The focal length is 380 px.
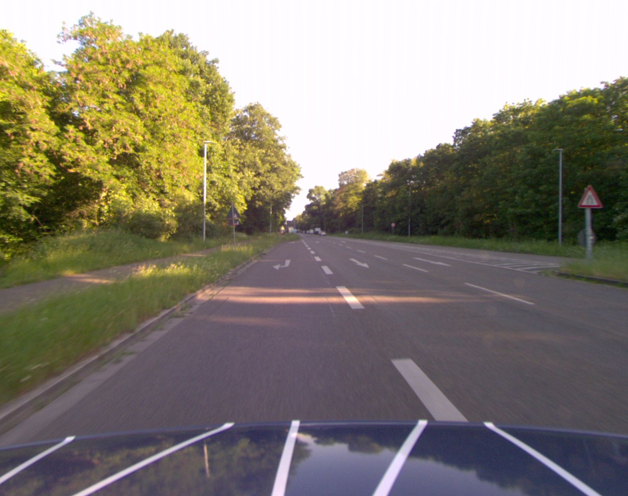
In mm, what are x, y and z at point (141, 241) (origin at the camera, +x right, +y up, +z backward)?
(-8891, 341, -18831)

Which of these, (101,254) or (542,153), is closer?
(101,254)

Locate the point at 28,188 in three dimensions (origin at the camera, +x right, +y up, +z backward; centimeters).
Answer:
(-1821, 379, -2288)

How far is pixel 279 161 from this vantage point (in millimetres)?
53253

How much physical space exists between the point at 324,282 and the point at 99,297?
7.03 metres

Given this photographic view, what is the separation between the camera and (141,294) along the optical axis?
7.70 meters

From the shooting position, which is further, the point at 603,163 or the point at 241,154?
the point at 241,154

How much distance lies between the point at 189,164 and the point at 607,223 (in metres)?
32.0

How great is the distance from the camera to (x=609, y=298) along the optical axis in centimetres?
924

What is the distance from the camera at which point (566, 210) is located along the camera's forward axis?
32.8 m

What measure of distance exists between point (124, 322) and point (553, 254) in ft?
93.5

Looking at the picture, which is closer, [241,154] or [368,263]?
[368,263]

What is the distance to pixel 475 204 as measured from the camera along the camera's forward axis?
44.1 m

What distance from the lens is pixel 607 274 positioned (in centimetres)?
1126

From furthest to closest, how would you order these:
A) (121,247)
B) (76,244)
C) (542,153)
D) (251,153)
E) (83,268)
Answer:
(251,153), (542,153), (121,247), (76,244), (83,268)

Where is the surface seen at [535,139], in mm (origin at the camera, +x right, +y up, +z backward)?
(20539, 10157, -35753)

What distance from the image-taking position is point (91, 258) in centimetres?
1377

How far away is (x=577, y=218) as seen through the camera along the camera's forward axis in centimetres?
3257

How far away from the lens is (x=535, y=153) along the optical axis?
36151mm

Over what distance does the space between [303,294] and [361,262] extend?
9387 millimetres

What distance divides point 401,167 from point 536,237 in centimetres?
4063

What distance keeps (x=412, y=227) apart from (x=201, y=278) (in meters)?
64.9

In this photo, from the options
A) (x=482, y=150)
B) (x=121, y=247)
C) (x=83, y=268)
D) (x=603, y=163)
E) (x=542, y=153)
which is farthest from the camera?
(x=482, y=150)
